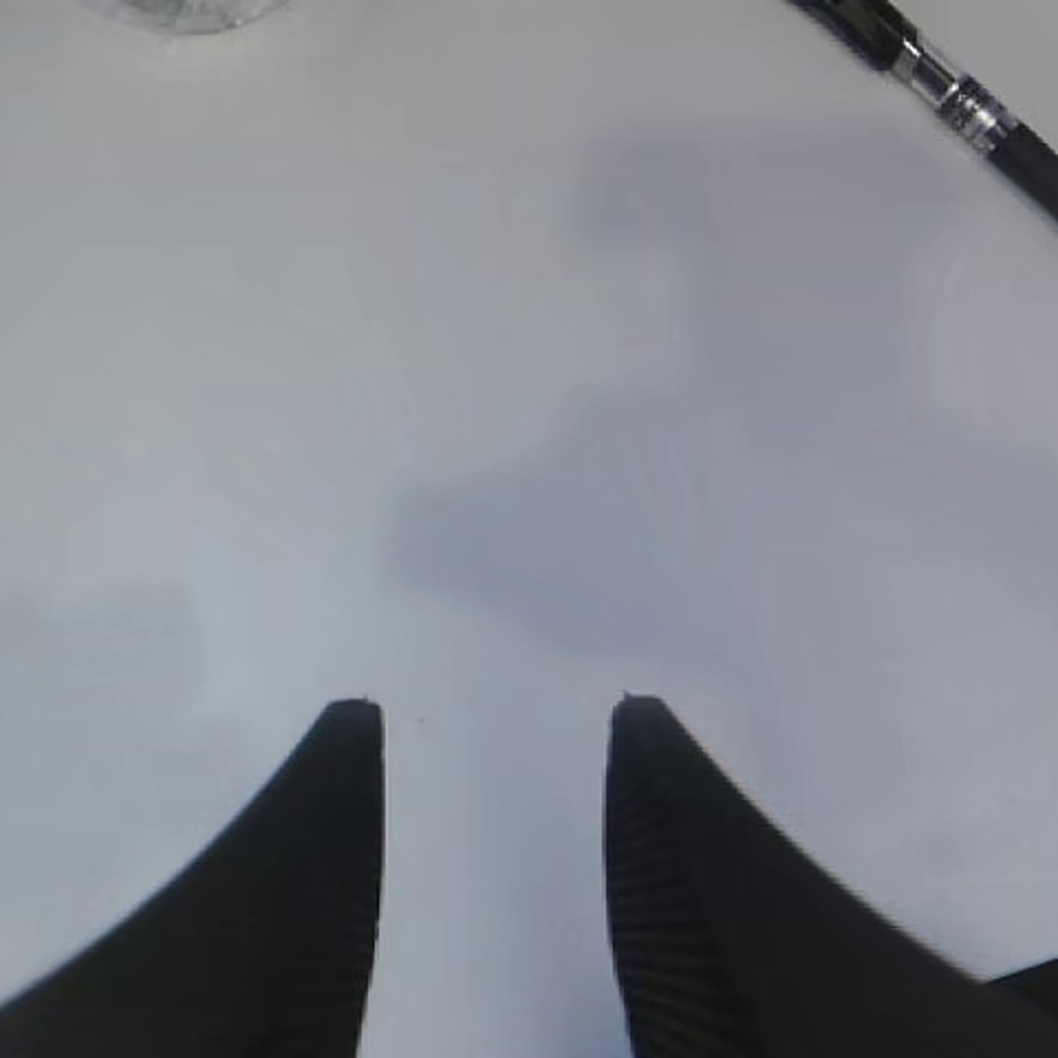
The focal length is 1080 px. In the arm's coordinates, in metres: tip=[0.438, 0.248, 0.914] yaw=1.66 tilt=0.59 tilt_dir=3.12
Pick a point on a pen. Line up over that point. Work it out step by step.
Pen: pixel (992, 133)
Spot straight below the gripper: (445, 756)
Error right in the image ≈ 0.143 m
Error up in the image ≈ 0.164 m
Image right, in the arm's axes = (cos(yaw), sin(yaw)) = (cos(1.66), sin(1.66)) = (-0.089, 0.996)
Image up, in the arm's axes = (-sin(yaw), cos(yaw)) = (-0.996, -0.089)
Move = error right * image right + error up * image up = 0.143 * (-0.089, 0.996) + 0.164 * (-0.996, -0.089) = (-0.176, 0.128) m
Goal = tip + move = (0.438, 0.248) + (-0.176, 0.128) = (0.262, 0.376) m
Distance to move = sqrt((-0.176)^2 + 0.128^2) = 0.218 m
Lined up before moving (within 0.02 m)? 0.218 >= 0.02, so no
